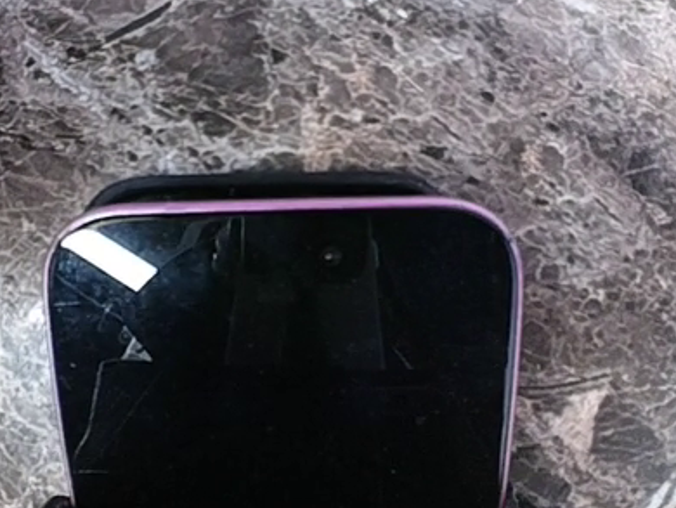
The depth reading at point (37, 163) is 120 mm.
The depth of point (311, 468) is 87 mm.
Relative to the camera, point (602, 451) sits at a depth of 122 mm.
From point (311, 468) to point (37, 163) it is 89 mm.
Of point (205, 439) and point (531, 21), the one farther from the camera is point (531, 21).
